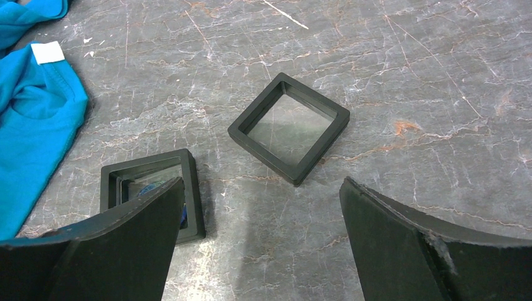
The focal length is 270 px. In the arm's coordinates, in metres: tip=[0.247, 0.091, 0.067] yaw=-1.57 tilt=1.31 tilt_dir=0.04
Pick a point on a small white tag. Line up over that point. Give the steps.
Small white tag: pixel (47, 52)
Spot straight below the gripper: (275, 206)
Gap right in the image ≈ -0.234 m
Gap up in the image ≈ 0.163 m
Image right, in the arm's axes = (cos(yaw), sin(yaw)) = (cos(-1.57), sin(-1.57)) = (0.001, -1.000)
Image up, in the arm's axes = (-sin(yaw), cos(yaw)) = (1.000, 0.001)
Move = gap right × image right + gap up × image up = -0.234 × (0.001, -1.000) + 0.163 × (1.000, 0.001) = (0.163, 0.234) m
New position = tip + move = (0.247, 0.091) + (0.163, 0.234) = (0.410, 0.325) m
Length of the move = √(0.163² + 0.234²) = 0.285 m
Lined up before the move (within 0.02 m)? 0.285 ≥ 0.02, so no
